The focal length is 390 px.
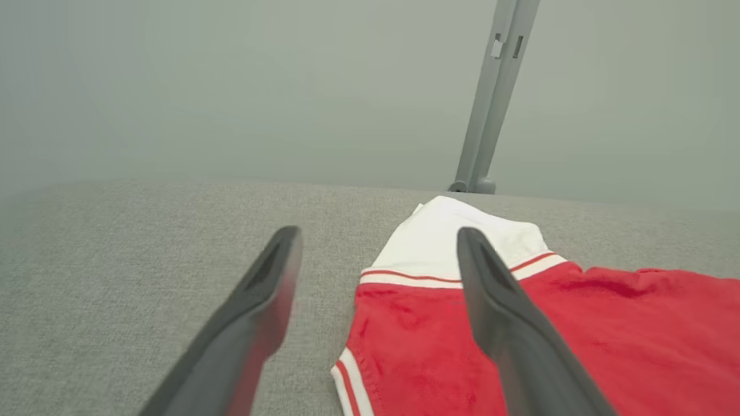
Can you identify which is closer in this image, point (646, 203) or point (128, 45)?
point (128, 45)

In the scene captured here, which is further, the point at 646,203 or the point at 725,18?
the point at 646,203

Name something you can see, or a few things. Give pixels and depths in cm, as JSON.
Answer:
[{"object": "plain pale grey wall", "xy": [174, 48], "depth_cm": 60.7}]

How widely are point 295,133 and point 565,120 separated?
49.4 centimetres

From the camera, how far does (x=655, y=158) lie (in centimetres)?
76.3

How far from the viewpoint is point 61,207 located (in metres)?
0.34

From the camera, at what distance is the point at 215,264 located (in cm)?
28.4

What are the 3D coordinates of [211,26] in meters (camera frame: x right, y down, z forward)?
(-0.241, -0.278, 0.596)

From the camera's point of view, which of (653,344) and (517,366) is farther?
(653,344)

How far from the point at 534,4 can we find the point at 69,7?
711 millimetres

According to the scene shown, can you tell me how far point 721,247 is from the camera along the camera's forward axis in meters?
0.39

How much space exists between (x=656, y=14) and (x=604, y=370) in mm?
664

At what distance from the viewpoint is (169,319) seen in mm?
237

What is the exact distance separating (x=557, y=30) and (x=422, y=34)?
0.22 metres

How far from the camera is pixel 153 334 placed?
22.7cm

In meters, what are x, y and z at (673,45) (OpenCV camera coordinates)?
(0.519, -0.279, 0.656)

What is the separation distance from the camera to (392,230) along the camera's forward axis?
1.132 ft

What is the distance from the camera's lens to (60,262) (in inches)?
10.93
